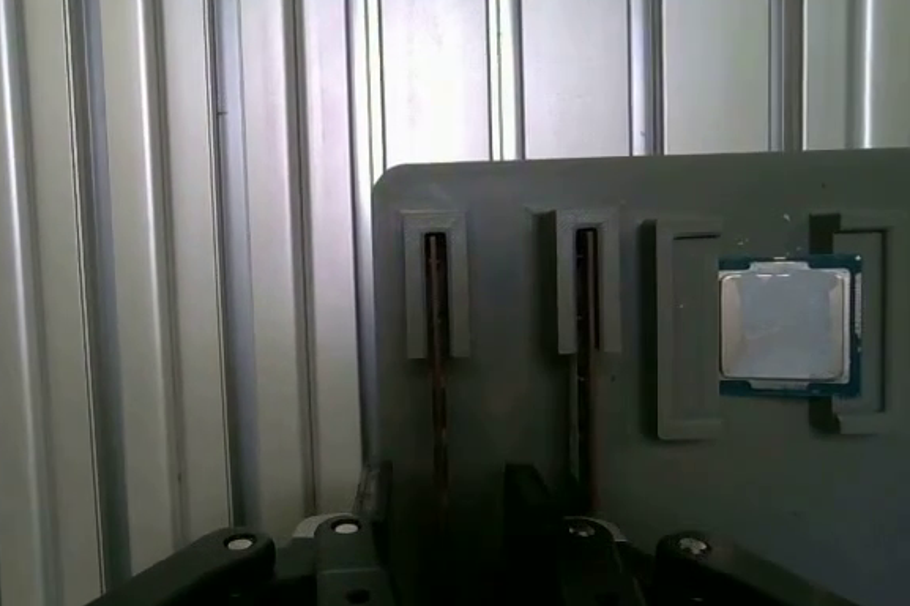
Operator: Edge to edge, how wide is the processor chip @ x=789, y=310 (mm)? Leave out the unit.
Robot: 33
